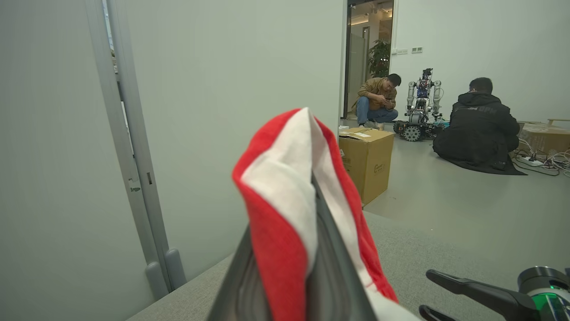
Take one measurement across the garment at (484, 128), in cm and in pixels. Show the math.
Physical size ≈ 60.9 cm
Opposite edges: (477, 171), (490, 94)
Size in the image = √((490 - 477)² + (171 - 94)²) = 78 px
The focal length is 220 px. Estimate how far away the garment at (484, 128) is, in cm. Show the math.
Distance = focal length · physical size / size in the image = 220 · 60.9 / 78 = 171.8 cm
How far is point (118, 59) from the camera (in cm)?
43.8
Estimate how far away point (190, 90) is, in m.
0.57
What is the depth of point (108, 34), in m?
0.41
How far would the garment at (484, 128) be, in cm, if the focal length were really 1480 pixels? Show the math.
Distance = focal length · physical size / size in the image = 1480 · 60.9 / 78 = 1155.5 cm
